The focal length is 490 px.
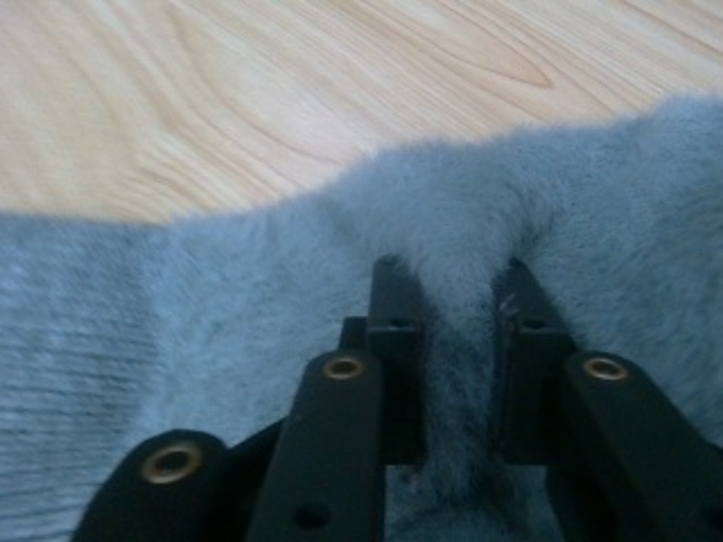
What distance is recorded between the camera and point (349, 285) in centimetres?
11.3

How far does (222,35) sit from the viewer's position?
0.570 ft

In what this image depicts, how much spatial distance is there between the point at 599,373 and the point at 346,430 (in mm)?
38

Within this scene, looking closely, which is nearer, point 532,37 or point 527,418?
point 527,418

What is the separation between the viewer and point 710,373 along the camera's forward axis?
0.302 feet

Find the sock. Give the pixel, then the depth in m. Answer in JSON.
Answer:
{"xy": [710, 226], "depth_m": 0.111}

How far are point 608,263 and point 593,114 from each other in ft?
0.201

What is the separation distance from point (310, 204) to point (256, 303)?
32 millimetres

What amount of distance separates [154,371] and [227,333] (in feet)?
0.056

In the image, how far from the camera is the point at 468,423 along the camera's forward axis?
88 mm

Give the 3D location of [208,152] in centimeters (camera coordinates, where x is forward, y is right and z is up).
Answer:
(15.4, -4.6, 3.6)

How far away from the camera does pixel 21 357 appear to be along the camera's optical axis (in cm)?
10.8

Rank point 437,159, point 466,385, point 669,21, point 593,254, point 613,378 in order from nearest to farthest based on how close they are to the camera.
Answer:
point 613,378 < point 466,385 < point 593,254 < point 437,159 < point 669,21

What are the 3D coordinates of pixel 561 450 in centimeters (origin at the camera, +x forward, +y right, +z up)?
(7.3, 3.1, -2.8)

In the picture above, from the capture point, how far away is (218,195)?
14.7 cm

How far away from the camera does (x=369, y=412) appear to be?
6.4 cm

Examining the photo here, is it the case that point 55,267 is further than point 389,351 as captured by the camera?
Yes

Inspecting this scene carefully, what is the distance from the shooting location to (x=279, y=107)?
0.521 ft
